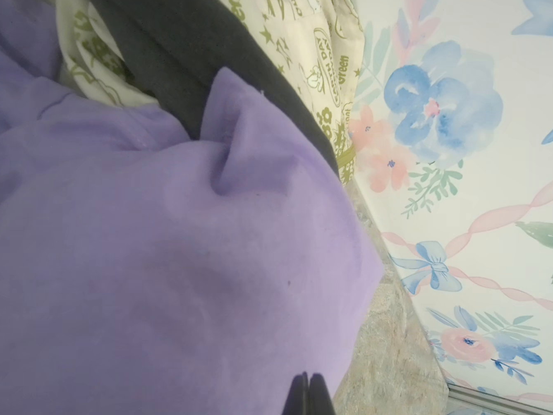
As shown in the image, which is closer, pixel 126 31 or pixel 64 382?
pixel 64 382

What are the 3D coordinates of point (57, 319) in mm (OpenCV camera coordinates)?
(-67, 33, 92)

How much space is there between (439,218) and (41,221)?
50.4 cm

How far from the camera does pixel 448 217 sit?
0.442m

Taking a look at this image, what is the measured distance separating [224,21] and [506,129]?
1.195ft

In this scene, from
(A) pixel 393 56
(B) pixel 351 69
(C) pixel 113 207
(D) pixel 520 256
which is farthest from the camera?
(D) pixel 520 256

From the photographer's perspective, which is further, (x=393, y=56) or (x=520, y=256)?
(x=520, y=256)

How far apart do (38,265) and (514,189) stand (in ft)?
1.616

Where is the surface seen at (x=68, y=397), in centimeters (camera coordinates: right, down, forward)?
(-6.1, 5.3, 8.6)

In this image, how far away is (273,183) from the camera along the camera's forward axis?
0.143 m

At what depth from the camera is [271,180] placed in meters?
0.144

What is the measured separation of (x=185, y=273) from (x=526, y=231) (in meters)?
0.502

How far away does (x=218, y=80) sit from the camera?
152mm

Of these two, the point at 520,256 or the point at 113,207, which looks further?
the point at 520,256

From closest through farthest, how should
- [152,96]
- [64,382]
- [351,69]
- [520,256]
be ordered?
[64,382] → [152,96] → [351,69] → [520,256]

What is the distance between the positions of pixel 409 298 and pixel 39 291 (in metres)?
0.678

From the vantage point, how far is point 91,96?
191 millimetres

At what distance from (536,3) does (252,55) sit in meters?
0.307

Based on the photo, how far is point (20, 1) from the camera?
20.1cm

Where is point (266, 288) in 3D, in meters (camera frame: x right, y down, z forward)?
(-0.004, 0.034, 0.123)

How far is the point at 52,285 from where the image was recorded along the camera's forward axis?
9.6 centimetres

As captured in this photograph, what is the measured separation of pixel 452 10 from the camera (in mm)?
295

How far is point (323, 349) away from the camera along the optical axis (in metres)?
0.148
